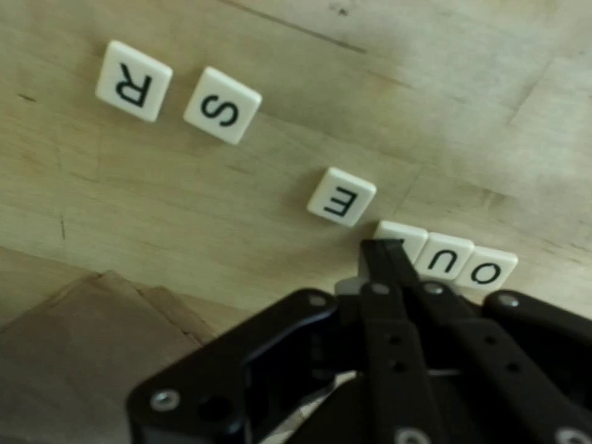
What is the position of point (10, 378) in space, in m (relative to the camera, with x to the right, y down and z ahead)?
(-0.149, 0.082, 0.236)

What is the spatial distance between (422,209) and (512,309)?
57 mm

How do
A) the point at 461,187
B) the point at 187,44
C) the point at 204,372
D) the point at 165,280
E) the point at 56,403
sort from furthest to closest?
1. the point at 56,403
2. the point at 165,280
3. the point at 461,187
4. the point at 187,44
5. the point at 204,372

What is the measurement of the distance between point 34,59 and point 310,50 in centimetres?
8.3

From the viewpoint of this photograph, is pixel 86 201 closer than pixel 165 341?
Yes

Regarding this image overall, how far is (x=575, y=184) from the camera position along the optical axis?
0.509 ft

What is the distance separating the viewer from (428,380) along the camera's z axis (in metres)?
0.084

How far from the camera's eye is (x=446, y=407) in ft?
0.281

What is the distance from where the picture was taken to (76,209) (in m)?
0.171

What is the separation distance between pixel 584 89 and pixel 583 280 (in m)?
0.085

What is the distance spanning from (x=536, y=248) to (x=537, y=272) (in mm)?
13

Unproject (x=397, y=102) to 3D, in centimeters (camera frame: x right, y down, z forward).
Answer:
(3.1, -3.7, 14.0)

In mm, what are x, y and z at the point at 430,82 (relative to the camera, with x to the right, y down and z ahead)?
(40, -42, 136)

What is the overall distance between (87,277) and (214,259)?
58 mm

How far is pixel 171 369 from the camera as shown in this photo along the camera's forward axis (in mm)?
94

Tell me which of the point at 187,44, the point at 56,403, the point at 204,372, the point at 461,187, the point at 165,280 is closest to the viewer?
the point at 204,372

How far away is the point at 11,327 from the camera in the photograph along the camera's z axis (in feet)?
0.700

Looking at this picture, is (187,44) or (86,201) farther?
(86,201)

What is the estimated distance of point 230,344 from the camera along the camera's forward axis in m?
0.102

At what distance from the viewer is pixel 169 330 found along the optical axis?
0.683ft

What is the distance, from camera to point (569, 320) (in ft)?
0.364

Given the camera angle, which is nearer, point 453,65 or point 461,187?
point 453,65

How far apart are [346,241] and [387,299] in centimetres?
5.5
